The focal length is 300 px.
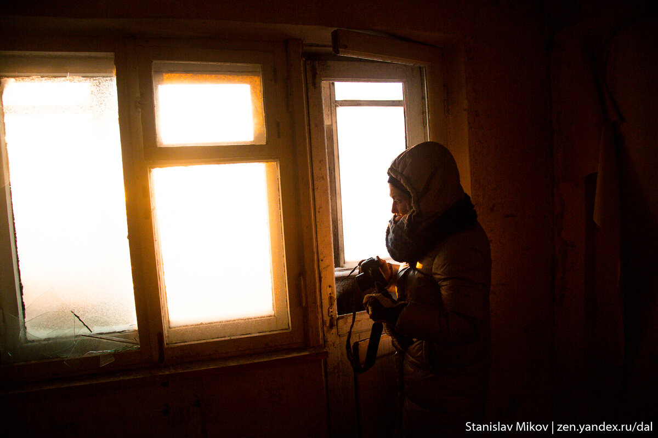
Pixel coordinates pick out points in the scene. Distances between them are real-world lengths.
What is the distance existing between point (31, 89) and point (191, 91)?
698 millimetres

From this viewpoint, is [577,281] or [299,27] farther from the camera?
[577,281]

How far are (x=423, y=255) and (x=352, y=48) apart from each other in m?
1.05

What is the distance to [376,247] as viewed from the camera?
202 cm

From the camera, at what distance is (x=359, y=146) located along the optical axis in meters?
2.01

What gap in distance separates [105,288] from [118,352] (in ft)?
1.02

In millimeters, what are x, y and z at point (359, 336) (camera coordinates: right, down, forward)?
(170, 662, 1682)

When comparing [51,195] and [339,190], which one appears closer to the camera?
[51,195]

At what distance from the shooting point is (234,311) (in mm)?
1530

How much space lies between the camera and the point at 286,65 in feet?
4.96

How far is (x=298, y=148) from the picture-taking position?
1495 millimetres

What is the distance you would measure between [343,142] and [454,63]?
30.6 inches

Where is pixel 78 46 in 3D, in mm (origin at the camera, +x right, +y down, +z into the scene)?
(-1133, -781, 1355)

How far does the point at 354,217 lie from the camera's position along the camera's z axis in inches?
78.4

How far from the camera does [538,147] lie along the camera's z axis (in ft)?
5.71

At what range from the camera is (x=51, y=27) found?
131 centimetres

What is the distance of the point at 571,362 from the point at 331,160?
6.18ft

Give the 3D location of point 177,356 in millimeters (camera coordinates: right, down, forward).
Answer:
(-728, 660, 1441)

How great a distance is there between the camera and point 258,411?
4.78 ft

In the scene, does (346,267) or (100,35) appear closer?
(100,35)

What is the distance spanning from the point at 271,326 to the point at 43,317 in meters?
1.06
